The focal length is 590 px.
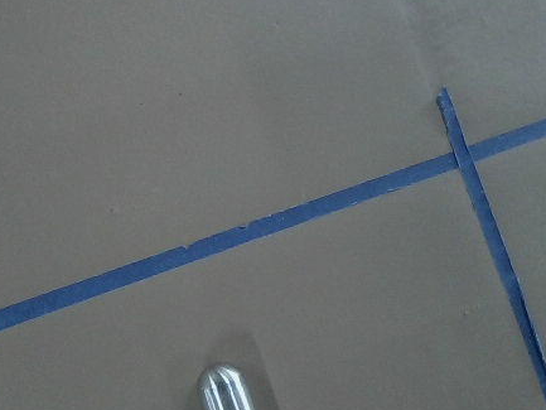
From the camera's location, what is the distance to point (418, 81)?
0.343 metres

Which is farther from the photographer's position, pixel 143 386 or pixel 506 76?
pixel 506 76

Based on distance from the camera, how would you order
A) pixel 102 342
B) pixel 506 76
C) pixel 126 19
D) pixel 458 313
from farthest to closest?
1. pixel 506 76
2. pixel 458 313
3. pixel 126 19
4. pixel 102 342

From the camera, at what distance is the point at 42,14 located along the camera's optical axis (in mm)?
300

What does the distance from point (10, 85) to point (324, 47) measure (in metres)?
0.169

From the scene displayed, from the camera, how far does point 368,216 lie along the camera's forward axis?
32.6cm

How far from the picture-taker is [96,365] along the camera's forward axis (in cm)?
28.5

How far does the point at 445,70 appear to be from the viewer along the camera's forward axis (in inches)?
13.68

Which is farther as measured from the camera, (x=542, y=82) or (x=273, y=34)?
(x=542, y=82)

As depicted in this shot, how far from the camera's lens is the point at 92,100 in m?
0.301

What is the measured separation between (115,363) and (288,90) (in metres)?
0.171

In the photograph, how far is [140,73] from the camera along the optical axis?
30.8 centimetres

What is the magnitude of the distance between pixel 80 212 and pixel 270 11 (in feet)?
0.495

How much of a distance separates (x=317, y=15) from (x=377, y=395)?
0.694ft

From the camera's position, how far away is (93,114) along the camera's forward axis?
0.300 metres

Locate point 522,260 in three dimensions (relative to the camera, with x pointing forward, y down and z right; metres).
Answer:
(0.343, 0.032, 0.143)

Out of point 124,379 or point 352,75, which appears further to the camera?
point 352,75

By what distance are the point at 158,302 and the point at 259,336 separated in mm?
55

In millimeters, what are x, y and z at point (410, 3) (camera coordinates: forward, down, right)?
(348, -117, 80)

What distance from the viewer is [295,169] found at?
32.0 cm

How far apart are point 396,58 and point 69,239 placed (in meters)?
0.206

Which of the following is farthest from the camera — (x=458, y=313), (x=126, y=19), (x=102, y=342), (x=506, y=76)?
(x=506, y=76)

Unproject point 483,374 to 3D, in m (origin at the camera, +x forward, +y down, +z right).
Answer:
(0.329, 0.094, 0.117)
